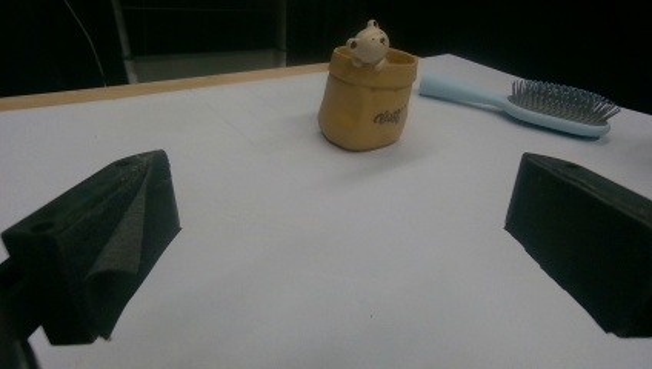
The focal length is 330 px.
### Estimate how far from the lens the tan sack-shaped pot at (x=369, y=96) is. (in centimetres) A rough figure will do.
about 27 cm

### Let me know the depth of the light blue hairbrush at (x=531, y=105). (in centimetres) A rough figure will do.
about 40 cm

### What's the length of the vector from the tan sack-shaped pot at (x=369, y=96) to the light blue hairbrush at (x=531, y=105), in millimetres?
about 243 mm

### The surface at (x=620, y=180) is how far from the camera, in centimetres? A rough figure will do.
about 31 cm

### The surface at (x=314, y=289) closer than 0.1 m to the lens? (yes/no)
no

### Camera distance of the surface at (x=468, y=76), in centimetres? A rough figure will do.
about 56 cm

